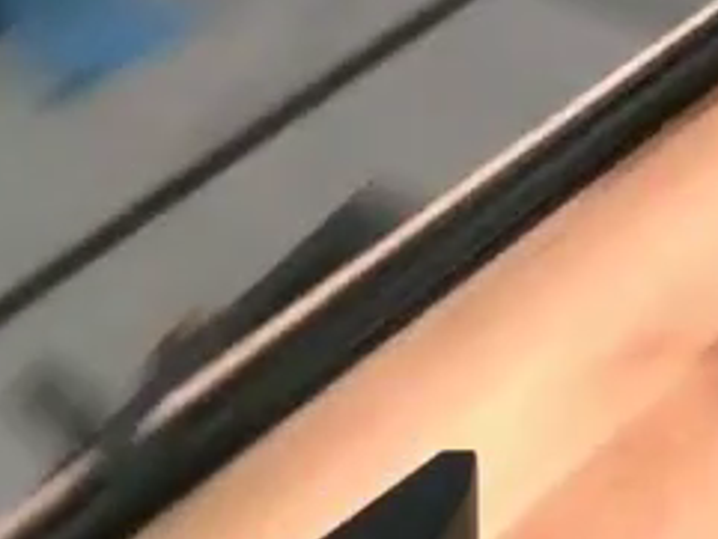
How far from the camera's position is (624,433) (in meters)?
0.358

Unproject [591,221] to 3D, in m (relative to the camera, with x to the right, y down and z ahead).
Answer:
(0.111, -0.023, 0.450)

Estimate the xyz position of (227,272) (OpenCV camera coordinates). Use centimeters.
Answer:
(-24.6, 0.9, 197.3)

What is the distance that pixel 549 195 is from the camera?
1.486 ft

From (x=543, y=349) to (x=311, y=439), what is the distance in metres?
0.103

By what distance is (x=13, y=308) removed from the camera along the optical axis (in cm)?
207.8

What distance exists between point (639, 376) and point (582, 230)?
3.73 inches

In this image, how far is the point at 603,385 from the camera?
14.89 inches

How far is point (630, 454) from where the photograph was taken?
350mm

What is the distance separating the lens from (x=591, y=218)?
451 millimetres

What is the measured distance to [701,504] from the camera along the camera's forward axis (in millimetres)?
326

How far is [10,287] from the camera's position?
2106 millimetres

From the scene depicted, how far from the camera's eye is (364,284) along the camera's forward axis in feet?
1.421

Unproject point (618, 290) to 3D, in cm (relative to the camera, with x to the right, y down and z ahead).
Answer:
(11.5, 0.9, 41.6)
